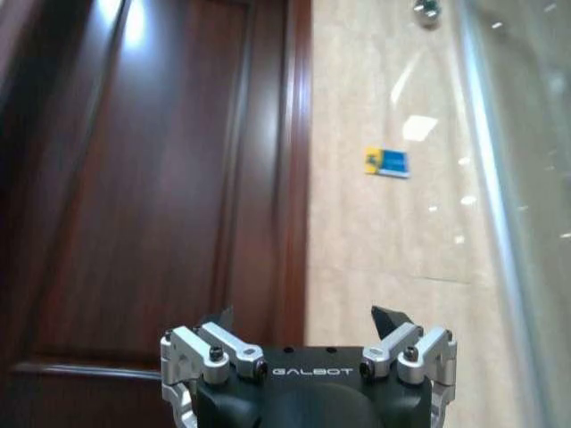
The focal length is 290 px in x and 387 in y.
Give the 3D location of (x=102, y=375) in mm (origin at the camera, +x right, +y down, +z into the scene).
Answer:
(-414, 264, 641)

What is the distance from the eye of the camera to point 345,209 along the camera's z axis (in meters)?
0.698

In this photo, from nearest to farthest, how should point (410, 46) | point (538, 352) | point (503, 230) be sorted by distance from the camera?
point (538, 352), point (503, 230), point (410, 46)

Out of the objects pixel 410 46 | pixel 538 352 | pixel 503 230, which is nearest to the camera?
pixel 538 352

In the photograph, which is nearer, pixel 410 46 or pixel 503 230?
pixel 503 230

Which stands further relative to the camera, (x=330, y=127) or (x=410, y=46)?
(x=410, y=46)

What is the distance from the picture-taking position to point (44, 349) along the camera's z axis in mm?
660

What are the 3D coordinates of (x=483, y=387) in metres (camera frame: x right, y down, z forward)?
(0.414, 0.269, 0.607)

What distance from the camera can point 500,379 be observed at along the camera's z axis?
2.024ft

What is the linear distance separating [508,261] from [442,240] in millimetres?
170

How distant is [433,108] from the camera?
834mm

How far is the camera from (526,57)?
2.608ft

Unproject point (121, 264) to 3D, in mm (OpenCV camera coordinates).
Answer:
(-421, 88, 731)

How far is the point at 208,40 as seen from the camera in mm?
973

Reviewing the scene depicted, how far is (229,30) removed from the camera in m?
0.986

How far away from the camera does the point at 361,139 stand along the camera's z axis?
768 mm

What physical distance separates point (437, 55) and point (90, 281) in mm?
1104

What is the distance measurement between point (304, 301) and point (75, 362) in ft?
1.743

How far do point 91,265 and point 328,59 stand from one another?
2.504 ft

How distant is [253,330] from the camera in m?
0.683

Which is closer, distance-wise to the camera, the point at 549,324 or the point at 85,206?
the point at 549,324

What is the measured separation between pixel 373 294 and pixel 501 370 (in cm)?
30.1

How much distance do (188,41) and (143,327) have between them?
0.702 m
